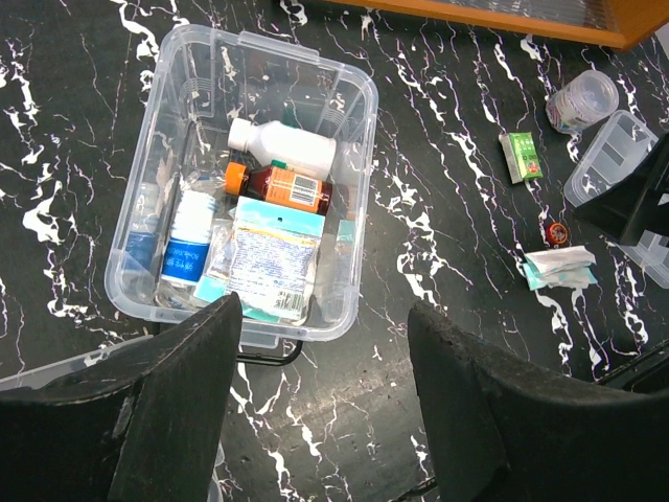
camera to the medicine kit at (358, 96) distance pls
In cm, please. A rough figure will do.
33 centimetres
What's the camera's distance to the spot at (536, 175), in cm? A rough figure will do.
47 centimetres
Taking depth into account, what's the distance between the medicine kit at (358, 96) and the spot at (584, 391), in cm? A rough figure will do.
31 centimetres
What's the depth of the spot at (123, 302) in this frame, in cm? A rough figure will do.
25 centimetres
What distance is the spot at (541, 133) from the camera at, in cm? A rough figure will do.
52 centimetres
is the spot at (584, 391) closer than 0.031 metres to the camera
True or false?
false
